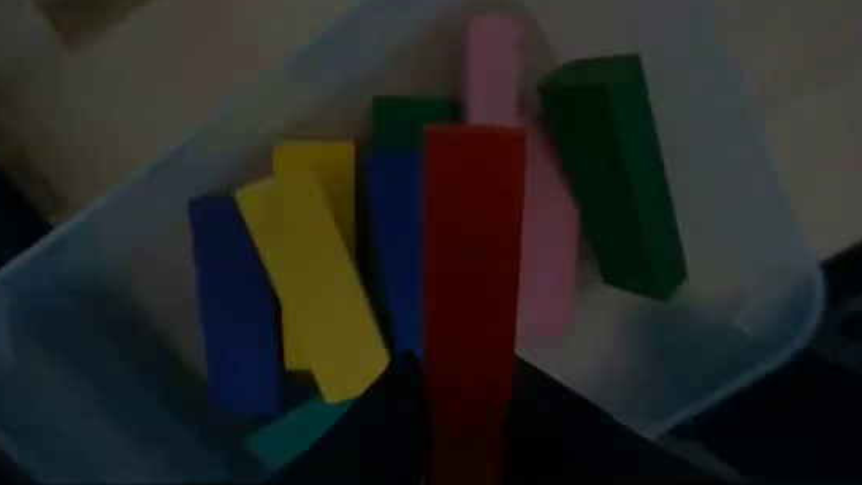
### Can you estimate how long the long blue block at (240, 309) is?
It's 7.2 cm long.

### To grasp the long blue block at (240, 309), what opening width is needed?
Probably around 2.5 cm.

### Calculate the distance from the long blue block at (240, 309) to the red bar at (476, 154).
That's roughly 11.2 cm.

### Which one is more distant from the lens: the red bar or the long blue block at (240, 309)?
The long blue block is farther.

